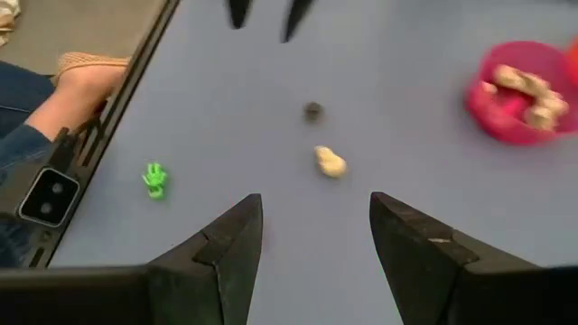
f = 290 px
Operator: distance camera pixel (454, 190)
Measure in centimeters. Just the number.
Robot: 29.2
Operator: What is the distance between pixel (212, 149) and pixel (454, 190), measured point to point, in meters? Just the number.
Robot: 0.247
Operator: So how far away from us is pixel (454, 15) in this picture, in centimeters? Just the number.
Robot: 39.8
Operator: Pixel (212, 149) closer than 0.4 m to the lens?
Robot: Yes
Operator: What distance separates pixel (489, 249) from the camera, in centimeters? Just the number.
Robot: 6.6
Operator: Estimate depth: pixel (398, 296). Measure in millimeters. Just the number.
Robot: 87
